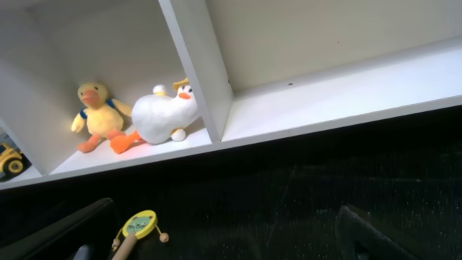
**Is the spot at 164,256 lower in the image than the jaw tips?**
Yes.

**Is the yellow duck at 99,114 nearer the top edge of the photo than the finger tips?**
Yes.

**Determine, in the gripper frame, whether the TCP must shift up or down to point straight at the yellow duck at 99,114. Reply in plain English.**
Move down.

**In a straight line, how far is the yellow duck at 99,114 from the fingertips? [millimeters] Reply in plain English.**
Close to 429 mm.

